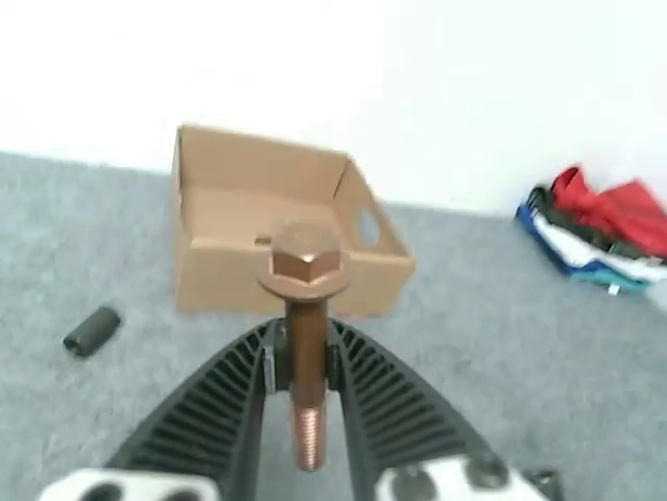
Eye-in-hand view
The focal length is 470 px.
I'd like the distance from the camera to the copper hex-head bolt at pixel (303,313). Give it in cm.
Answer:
11.4 cm or so.
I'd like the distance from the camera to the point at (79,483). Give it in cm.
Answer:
7.1 cm or so.
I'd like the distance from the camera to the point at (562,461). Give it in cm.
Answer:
39.5 cm or so.
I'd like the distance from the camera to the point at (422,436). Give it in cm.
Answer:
8.7 cm or so.
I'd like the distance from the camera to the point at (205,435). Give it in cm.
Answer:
8.9 cm or so.
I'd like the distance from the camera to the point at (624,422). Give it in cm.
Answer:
48.4 cm or so.
